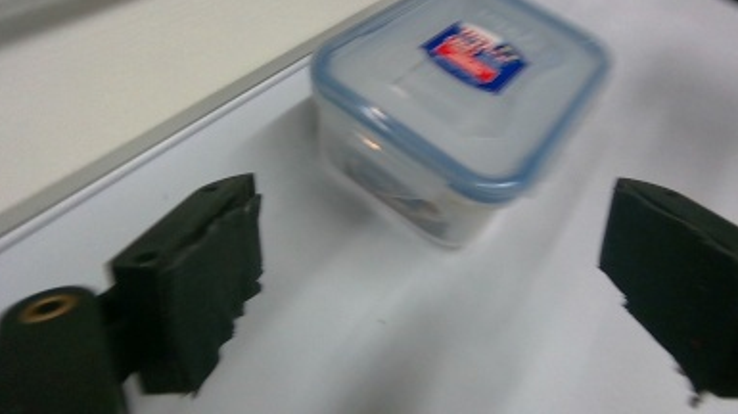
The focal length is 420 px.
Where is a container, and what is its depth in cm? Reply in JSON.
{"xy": [457, 98], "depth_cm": 14.9}
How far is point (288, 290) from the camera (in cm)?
14.9
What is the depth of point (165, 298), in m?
0.063
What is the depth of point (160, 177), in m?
0.167
